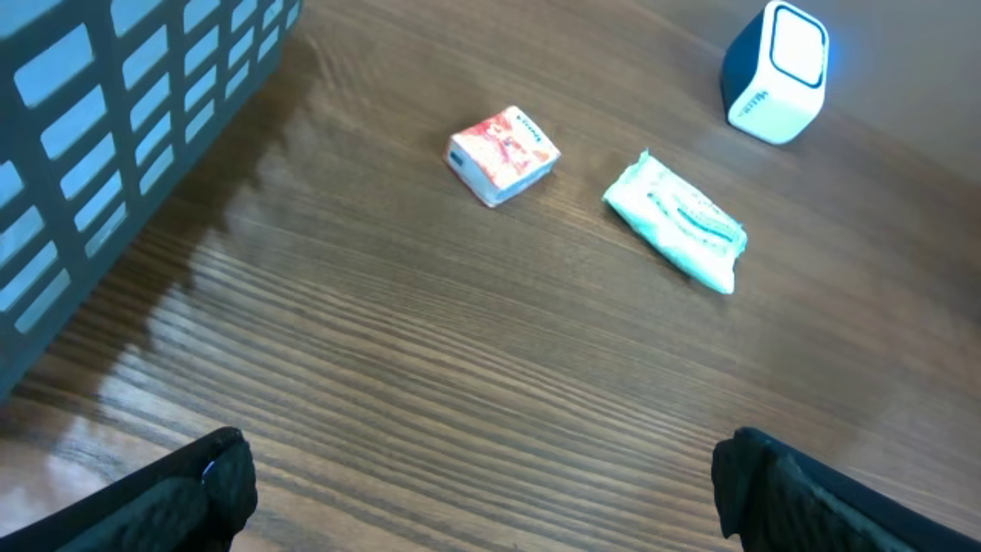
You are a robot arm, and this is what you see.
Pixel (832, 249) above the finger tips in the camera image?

Yes.

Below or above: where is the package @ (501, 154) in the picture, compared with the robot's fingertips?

The package @ (501, 154) appears above the robot's fingertips in the picture.

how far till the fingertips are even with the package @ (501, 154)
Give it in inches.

The package @ (501, 154): 11.2 inches.

